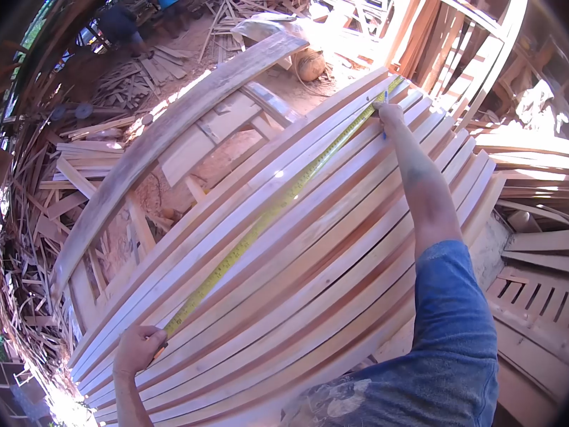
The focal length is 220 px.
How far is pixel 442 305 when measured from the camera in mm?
182

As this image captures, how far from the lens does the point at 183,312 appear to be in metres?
0.34

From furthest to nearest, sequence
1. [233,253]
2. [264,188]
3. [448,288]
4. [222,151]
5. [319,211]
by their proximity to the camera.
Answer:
[222,151] > [264,188] > [319,211] > [233,253] > [448,288]

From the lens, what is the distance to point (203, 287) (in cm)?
36.1

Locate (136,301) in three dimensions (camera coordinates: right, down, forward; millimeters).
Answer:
(-453, 265, 515)

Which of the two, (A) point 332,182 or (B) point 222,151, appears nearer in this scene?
(A) point 332,182

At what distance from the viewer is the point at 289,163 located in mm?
537

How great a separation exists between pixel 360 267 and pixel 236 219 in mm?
309

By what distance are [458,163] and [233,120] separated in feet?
2.51

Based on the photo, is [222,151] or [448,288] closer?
[448,288]

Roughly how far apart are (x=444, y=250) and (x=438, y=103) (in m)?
1.83

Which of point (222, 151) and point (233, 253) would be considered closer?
point (233, 253)

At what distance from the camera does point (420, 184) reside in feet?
1.03

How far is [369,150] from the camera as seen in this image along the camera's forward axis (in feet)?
1.63

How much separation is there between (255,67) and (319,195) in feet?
2.26

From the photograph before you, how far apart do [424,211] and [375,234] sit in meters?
0.16

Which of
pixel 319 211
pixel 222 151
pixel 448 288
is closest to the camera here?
pixel 448 288

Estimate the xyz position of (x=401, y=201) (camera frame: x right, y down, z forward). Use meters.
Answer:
(0.271, -0.029, 0.452)

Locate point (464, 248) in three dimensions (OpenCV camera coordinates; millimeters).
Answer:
(252, 47, 226)

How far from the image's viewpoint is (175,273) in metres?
0.51

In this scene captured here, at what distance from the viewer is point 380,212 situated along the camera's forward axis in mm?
455

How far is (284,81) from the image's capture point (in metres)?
1.73

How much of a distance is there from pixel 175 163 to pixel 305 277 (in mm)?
652
